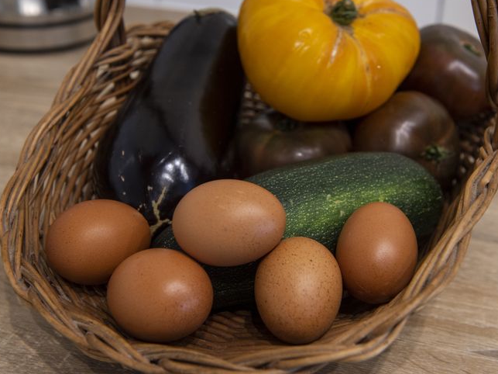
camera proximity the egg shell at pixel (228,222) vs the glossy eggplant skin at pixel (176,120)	The egg shell
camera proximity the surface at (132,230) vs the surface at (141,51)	The surface at (132,230)
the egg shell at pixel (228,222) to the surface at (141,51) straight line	8 inches
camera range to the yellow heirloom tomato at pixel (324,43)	21 inches
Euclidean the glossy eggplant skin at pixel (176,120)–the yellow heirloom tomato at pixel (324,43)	4 inches
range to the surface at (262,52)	22 inches
